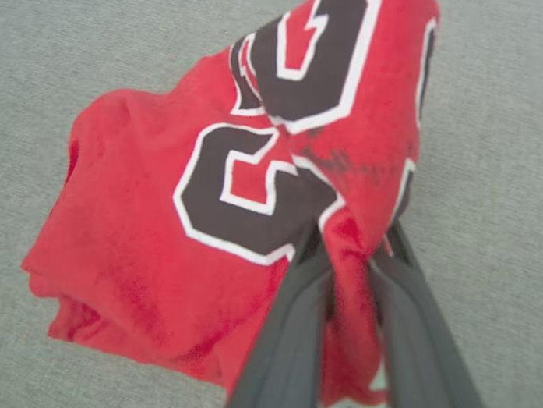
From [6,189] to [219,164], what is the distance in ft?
0.621

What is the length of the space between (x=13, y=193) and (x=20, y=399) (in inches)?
4.46

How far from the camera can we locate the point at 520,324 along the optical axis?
7.25 inches

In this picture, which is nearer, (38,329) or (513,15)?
(38,329)

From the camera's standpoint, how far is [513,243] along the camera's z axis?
0.648 ft

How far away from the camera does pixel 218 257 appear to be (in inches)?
4.68

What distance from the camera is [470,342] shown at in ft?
0.609

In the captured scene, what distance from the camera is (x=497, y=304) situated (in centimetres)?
18.9

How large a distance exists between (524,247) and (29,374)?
27.5 centimetres

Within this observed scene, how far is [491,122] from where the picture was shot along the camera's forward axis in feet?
0.739

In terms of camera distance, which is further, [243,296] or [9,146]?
[9,146]

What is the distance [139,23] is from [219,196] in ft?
0.744

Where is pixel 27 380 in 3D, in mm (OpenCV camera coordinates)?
(-123, 90, 221)

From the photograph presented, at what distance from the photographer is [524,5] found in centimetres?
26.7

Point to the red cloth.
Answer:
(149,219)

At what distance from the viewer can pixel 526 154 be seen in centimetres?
21.4

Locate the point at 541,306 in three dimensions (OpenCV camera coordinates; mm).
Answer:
(146, 57, 185)

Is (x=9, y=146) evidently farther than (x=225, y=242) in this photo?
Yes
